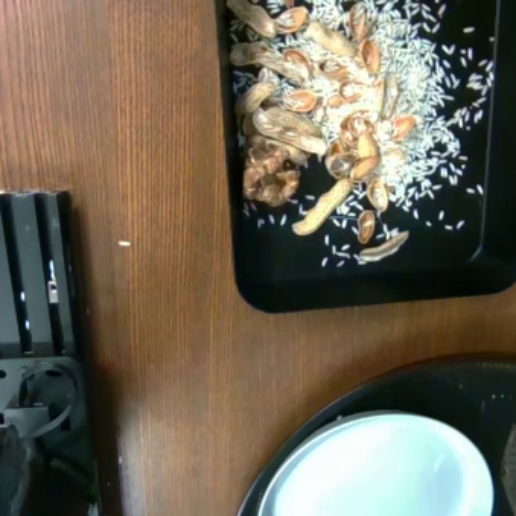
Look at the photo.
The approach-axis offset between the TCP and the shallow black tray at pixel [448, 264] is 24.5 centimetres.
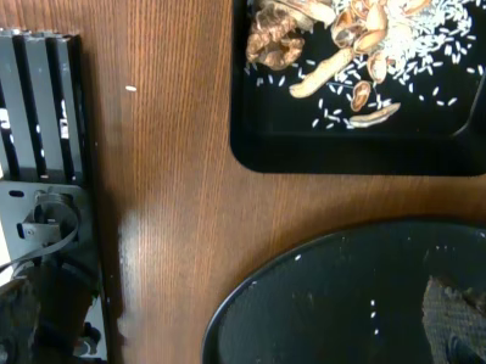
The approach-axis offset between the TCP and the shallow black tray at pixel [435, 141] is 19.7 centimetres.
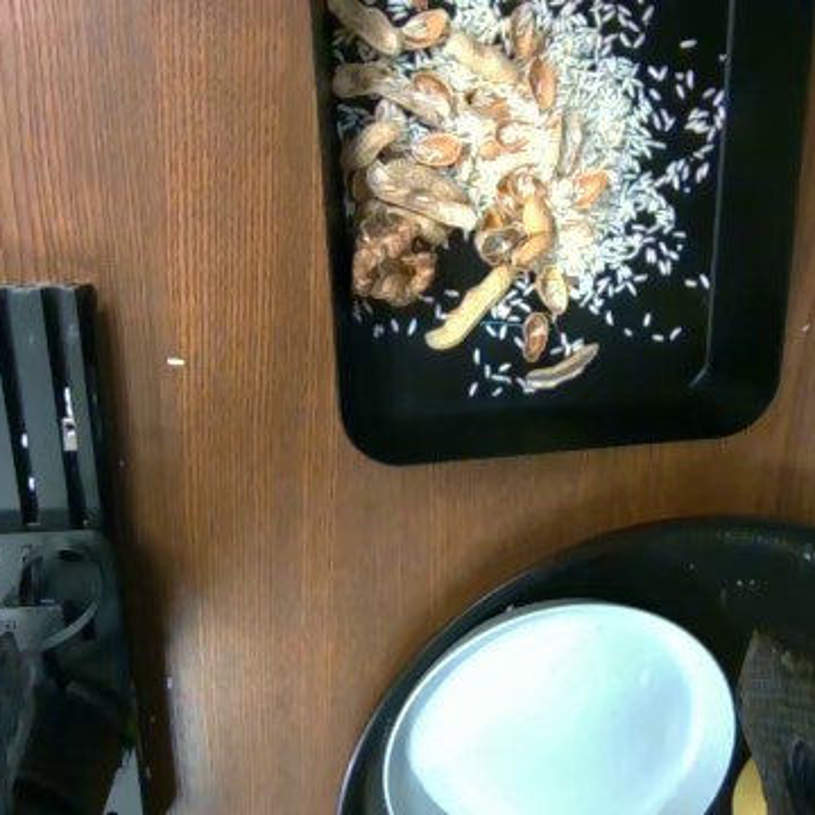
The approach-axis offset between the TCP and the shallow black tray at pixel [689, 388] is 24.6 centimetres.
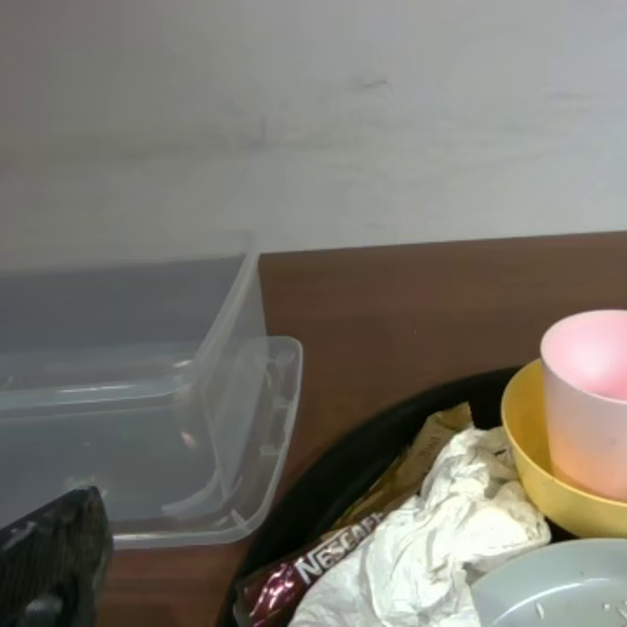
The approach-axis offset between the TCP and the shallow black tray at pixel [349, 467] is 17.8 centimetres.
